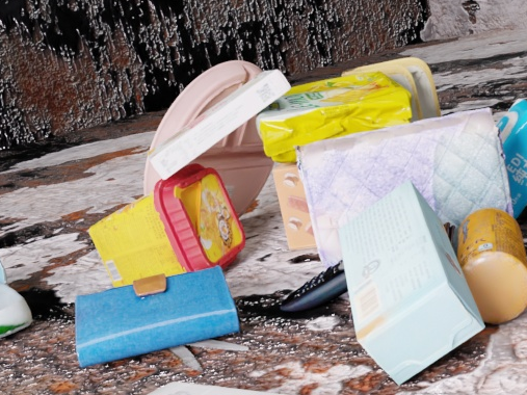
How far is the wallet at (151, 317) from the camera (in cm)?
81.7
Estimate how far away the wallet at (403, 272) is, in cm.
82.5
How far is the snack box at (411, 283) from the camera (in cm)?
71.1
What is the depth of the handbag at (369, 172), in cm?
91.5
